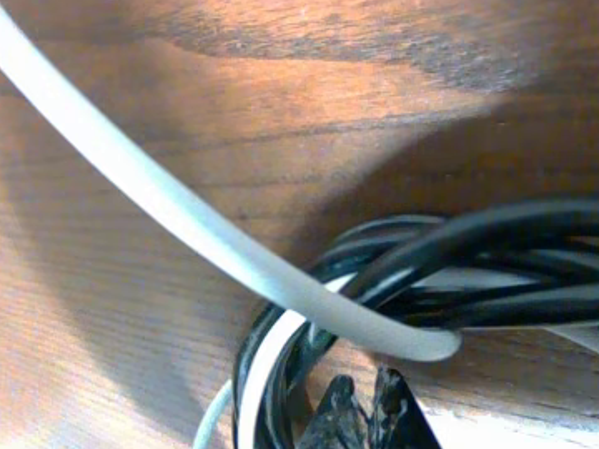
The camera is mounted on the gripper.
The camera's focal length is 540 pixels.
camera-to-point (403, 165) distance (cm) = 8.1
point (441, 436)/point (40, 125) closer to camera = point (441, 436)
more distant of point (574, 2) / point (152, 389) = point (152, 389)
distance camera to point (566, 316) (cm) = 6.6
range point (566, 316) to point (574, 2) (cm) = 3.8
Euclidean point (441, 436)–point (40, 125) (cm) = 12.3
